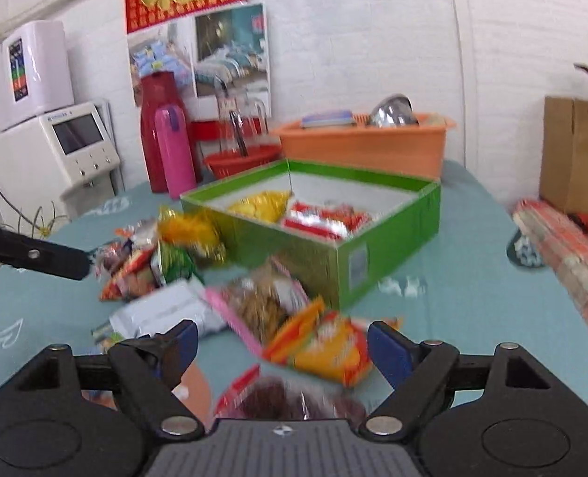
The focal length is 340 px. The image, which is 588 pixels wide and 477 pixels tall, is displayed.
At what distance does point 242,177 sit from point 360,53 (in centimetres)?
42.5

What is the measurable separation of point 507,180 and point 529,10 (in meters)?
0.428

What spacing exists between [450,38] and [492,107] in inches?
7.18

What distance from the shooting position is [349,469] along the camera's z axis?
43 mm

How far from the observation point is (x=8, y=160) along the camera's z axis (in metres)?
0.744

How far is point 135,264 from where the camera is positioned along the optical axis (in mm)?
329

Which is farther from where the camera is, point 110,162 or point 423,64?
point 110,162

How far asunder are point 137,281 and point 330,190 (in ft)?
1.059

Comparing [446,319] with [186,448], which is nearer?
[186,448]

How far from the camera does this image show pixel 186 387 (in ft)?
0.772

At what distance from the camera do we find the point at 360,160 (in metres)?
0.541

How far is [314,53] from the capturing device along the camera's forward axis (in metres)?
0.708

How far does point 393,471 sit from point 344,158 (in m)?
0.533

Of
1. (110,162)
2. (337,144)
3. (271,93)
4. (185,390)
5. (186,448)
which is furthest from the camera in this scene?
(110,162)

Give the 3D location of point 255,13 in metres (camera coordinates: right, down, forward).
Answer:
(-0.084, -0.510, 0.670)

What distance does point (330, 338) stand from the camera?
0.789ft

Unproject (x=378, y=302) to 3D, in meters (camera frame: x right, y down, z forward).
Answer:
(0.077, 0.058, 0.306)

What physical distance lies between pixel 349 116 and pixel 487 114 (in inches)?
13.69

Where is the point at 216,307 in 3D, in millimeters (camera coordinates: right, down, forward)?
(-65, 59, 287)

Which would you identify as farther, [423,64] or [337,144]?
[423,64]

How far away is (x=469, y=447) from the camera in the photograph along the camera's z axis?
4.3 cm

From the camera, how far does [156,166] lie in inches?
29.87

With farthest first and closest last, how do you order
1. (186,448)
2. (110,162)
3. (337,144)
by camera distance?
1. (110,162)
2. (337,144)
3. (186,448)
